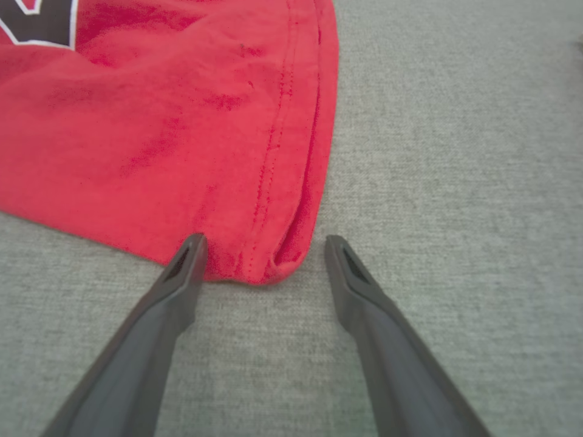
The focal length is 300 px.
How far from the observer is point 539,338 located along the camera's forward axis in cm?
9.2

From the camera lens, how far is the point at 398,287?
0.10 m

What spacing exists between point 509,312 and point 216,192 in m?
0.10

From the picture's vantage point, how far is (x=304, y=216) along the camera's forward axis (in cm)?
10.7

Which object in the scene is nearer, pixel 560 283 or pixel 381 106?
pixel 560 283

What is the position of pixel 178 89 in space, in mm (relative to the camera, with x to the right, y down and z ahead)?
(-50, -58, 128)

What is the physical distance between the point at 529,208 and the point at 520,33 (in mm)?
142

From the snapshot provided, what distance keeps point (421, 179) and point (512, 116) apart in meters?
0.06

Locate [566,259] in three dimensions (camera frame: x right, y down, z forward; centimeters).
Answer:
(9.0, 1.3, 10.6)

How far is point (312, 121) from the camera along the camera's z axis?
0.13 m

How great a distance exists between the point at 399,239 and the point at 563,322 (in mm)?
51

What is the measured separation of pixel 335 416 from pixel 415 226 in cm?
6.5

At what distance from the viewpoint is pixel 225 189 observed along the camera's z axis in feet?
0.37

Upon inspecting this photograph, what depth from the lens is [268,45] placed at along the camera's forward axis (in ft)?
0.52

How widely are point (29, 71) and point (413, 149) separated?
0.19 metres

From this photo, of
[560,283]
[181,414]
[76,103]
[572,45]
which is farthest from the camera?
[572,45]

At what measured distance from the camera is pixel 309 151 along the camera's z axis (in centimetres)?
12.2

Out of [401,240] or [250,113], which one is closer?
[401,240]

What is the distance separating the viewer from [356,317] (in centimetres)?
8.2

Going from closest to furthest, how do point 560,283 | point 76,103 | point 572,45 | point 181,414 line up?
point 181,414 < point 560,283 < point 76,103 < point 572,45

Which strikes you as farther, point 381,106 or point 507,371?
point 381,106

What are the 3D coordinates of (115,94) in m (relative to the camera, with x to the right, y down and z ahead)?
(-0.077, -0.055, 0.122)

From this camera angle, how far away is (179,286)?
3.12 inches
